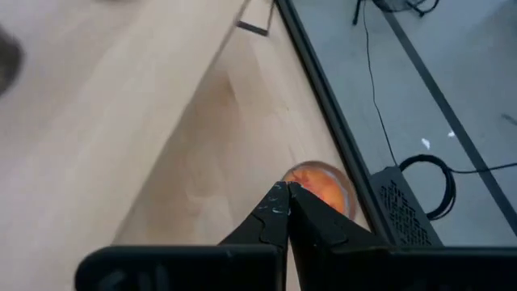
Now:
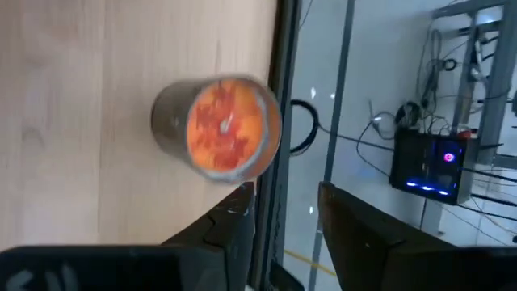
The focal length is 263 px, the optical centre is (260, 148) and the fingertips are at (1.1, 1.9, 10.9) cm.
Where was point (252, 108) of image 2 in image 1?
[326, 181]
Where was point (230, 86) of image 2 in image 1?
[301, 172]
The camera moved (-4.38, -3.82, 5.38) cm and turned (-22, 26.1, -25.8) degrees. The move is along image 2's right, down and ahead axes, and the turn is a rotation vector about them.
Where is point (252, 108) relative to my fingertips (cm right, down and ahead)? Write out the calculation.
Same point in image 1: (326, 181)
Lens distortion: small
Corrected for the turn = (326, 181) rotated by (22, -26.1, 25.8) degrees = (209, 78)
Shift in x = 209 - 252 = -43 px
Pixels from centre = 209 - 260 = -51 px
Depth = (focal length * move right - pixels from centre * move ahead) / shift = (263 * (-4.38) - (-51) * 5.38) / (-43) = (-1151.94 - (-274.38)) / (-43) = -877.56 / (-43) = 20.4 cm
Right of the camera = (x - centre x) * depth / focal length = (252 - 260) * 20.4 / 263 = -0.6 cm
Down from the camera = (y - centre y) * depth / focal length = (108 - 148) * 20.4 / 263 = -3.1 cm
From the fingertips = (right, down, depth) - fingertips = (-0.6, -3.1, 20.4) - (1.1, 1.9, 10.9) = (-1.7, -5.0, 9.5) cm
Would closing now pinch that exact spot? no
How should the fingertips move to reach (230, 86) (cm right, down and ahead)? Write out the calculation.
Same point in image 1: (301, 172)
Lens distortion: small
Corrected for the turn = (301, 172) rotated by (22, -26.1, 25.8) degrees = (189, 58)
Shift in x = 189 - 230 = -41 px
Pixels from centre = 189 - 260 = -71 px
Depth = (focal length * move right - pixels from centre * move ahead) / shift = (263 * (-4.38) - (-71) * 5.38) / (-41) = (-1151.94 - (-381.98)) / (-41) = -769.96 / (-41) = 18.8 cm
Right of the camera = (x - centre x) * depth / focal length = (230 - 260) * 18.8 / 263 = -2.1 cm
Down from the camera = (y - centre y) * depth / focal length = (86 - 148) * 18.8 / 263 = -4.4 cm
From the fingertips = (right, down, depth) - fingertips = (-2.1, -4.4, 18.8) - (1.1, 1.9, 10.9) = (-3.2, -6.3, 7.9) cm
Would closing now pinch that exact spot? no
